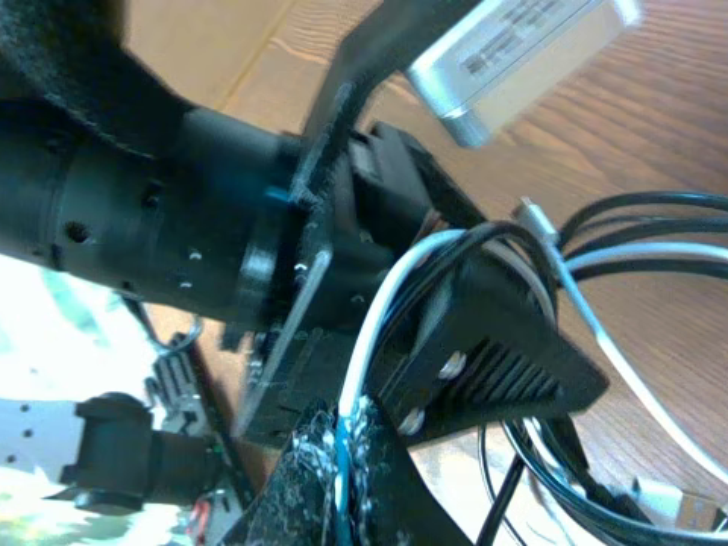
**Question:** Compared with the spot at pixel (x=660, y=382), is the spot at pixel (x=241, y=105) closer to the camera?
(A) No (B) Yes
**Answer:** (A)

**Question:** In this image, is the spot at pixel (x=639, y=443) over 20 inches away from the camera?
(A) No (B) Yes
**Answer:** (A)

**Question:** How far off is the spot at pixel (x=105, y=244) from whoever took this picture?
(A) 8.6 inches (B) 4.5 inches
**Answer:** (B)

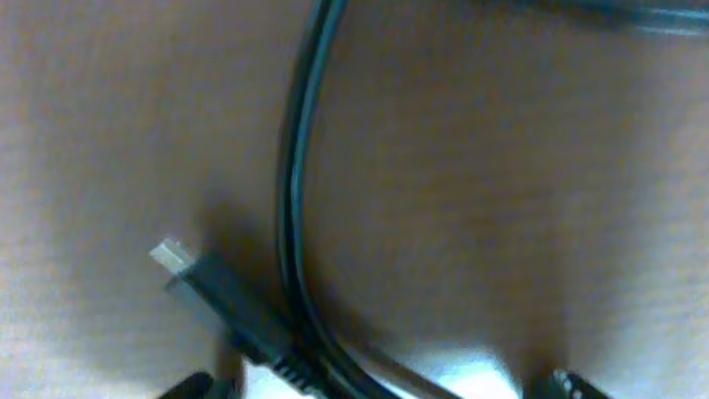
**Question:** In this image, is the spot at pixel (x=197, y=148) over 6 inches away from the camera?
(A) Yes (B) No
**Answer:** (B)

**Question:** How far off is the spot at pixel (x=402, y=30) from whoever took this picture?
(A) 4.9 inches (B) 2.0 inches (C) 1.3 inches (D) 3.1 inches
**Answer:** (D)

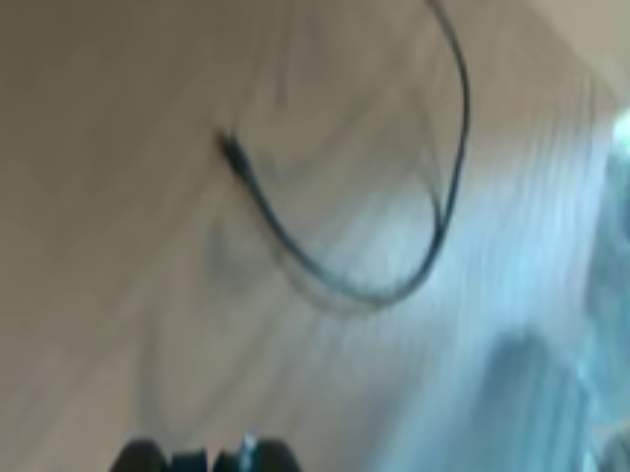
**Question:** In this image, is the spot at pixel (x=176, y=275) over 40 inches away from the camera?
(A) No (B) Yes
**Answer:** (A)

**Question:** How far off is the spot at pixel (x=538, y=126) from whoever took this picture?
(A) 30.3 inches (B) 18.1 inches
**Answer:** (A)

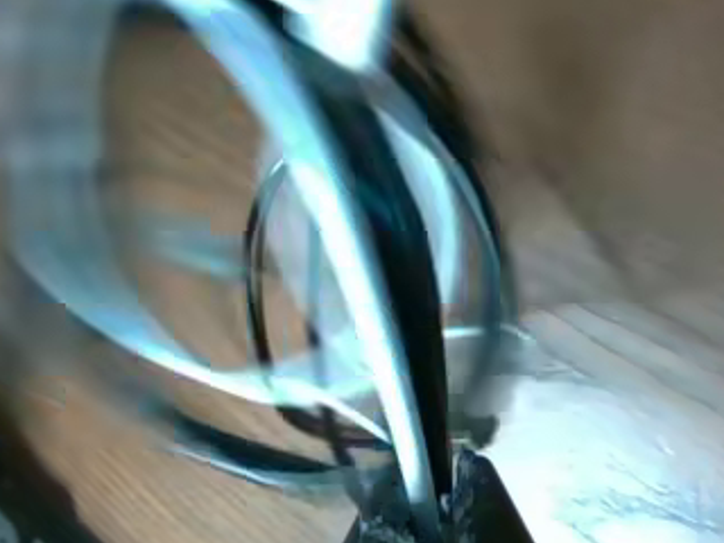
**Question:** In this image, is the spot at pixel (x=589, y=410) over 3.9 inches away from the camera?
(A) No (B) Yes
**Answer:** (B)

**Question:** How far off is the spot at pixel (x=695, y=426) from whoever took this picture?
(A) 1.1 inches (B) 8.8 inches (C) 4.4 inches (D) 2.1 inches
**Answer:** (B)

